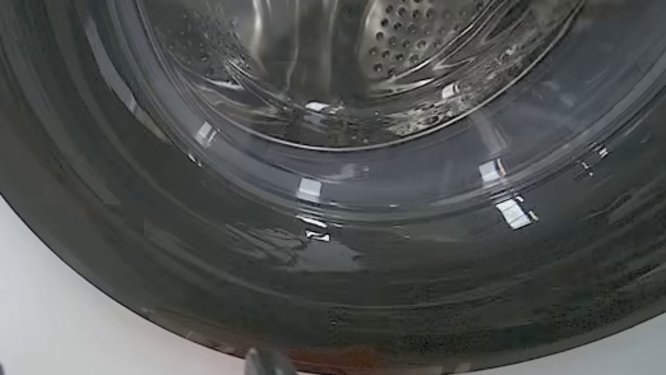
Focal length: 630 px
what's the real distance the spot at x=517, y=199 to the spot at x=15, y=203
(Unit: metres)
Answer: Roughly 0.267 m in a straight line.
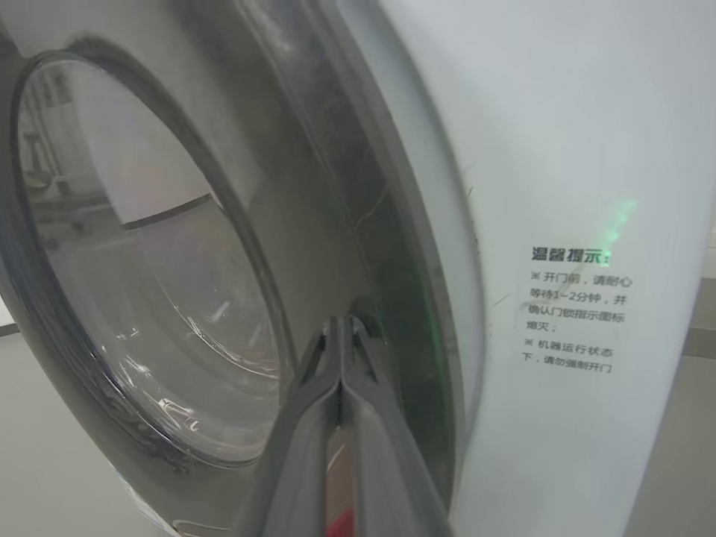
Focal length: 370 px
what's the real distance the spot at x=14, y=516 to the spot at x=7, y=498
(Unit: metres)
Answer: Roughly 0.059 m in a straight line.
